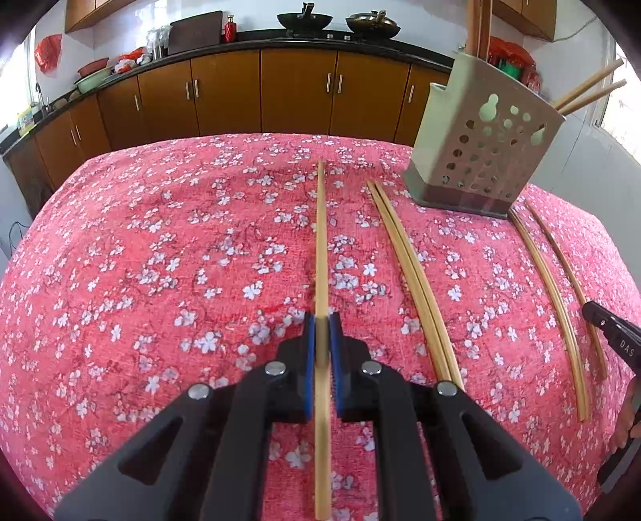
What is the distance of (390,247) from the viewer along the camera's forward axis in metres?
0.169

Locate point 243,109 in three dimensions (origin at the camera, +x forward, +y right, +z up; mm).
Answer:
(1097, -409, 820)

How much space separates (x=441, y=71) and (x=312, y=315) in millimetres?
1444

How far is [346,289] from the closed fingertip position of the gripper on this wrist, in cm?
2.8

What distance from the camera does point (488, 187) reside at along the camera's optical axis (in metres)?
0.191

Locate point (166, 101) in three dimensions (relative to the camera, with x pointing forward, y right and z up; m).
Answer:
(0.972, -0.868, 0.911)

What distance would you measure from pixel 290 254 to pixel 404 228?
0.092 m

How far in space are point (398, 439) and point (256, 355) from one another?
0.085 metres

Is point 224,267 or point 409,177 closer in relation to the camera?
point 224,267

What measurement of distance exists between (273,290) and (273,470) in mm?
98

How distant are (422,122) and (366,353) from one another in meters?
0.203

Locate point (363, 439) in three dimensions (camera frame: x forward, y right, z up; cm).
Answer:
(9.2, 2.1, -8.3)

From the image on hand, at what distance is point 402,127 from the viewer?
3.923 ft

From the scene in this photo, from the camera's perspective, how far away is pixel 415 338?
0.127 m

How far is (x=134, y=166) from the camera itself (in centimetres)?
22.3

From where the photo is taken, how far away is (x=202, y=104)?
3.410 ft

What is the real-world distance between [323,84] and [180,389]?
4.360 feet

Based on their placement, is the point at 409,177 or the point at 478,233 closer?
the point at 478,233

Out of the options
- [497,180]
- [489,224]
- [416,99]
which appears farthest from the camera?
[416,99]

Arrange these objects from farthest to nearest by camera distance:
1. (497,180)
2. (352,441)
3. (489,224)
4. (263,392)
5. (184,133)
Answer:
(184,133)
(489,224)
(497,180)
(352,441)
(263,392)

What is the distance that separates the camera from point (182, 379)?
0.328 feet

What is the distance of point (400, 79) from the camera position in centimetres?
96.5

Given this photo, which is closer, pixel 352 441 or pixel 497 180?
pixel 352 441

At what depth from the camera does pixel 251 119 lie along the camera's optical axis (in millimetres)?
1152

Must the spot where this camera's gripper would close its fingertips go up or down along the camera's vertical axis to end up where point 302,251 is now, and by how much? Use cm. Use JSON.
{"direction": "up", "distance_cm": 4.1}

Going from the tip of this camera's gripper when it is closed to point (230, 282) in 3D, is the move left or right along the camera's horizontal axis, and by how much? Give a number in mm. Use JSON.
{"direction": "left", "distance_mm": 53}

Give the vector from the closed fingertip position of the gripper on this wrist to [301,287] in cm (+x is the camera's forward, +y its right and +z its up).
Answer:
(1.2, -1.0, 2.0)
